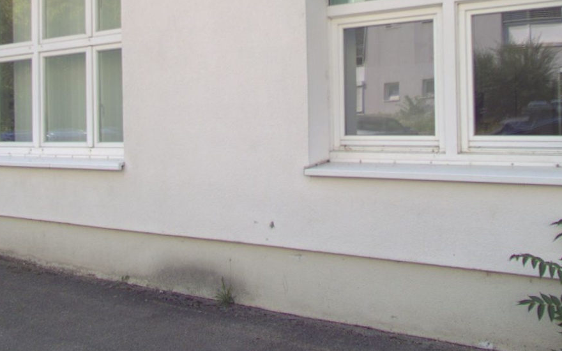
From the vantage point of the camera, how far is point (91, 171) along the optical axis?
5.44 metres

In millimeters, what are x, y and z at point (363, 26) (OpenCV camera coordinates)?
(584, -1039, 4531)

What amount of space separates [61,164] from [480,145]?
12.6ft

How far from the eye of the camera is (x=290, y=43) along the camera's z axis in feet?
14.2

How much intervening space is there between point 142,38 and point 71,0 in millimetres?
1831

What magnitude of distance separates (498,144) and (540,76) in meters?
0.47

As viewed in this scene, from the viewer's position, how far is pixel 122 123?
5.20 m

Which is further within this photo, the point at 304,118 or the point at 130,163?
the point at 130,163

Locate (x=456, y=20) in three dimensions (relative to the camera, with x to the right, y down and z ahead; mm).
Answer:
(1104, -958, 4030)

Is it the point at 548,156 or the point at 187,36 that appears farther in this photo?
the point at 187,36

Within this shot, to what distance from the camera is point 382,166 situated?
14.5 ft

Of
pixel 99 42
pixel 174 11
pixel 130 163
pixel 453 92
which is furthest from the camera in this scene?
pixel 99 42

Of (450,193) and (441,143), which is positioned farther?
(441,143)

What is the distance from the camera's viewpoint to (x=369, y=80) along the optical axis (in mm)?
4500

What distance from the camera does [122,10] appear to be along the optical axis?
5263 millimetres

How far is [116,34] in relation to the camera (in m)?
5.61

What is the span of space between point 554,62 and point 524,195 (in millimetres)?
845

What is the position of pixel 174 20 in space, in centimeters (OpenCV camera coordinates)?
(-83, -117, 482)

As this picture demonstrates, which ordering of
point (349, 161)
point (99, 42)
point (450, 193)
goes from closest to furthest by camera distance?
point (450, 193) < point (349, 161) < point (99, 42)

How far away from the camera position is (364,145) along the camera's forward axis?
14.8 ft

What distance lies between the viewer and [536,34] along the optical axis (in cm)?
390

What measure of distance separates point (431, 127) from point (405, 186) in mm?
540

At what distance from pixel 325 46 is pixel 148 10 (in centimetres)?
153
